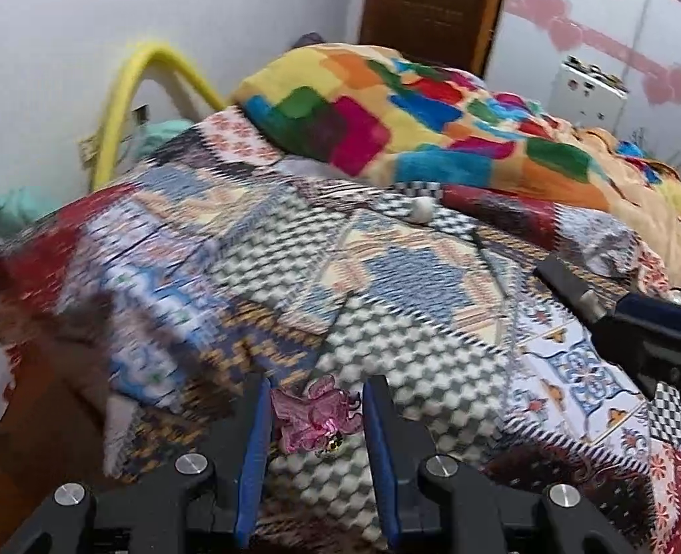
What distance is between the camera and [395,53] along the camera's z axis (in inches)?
44.51

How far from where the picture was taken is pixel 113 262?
0.376 metres

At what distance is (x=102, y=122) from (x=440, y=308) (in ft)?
3.909

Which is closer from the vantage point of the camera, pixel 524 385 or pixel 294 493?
pixel 294 493

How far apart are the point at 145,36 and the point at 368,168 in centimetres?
97.7

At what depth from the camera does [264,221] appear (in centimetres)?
51.8

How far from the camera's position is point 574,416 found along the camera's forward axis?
1.209ft

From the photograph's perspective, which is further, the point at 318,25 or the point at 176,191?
the point at 318,25

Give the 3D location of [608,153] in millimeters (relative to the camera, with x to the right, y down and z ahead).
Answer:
(915, -419, 1127)

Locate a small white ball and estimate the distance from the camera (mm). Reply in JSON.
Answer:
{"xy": [420, 208], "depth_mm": 560}

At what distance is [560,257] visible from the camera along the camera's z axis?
63.5 centimetres

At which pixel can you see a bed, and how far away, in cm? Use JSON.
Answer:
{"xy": [438, 322], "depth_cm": 44.4}

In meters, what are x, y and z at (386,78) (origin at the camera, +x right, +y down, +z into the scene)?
(0.114, -0.475, 0.896)

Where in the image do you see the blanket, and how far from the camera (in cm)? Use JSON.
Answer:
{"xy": [384, 121], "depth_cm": 79.0}

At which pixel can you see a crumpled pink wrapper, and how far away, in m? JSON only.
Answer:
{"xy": [314, 412], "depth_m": 0.124}

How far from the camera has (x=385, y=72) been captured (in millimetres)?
916

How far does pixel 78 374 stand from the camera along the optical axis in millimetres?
431

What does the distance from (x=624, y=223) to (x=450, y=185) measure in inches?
13.34

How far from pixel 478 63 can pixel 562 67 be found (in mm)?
551

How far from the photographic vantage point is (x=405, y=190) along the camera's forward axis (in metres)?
0.715

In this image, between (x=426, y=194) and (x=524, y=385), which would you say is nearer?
(x=524, y=385)
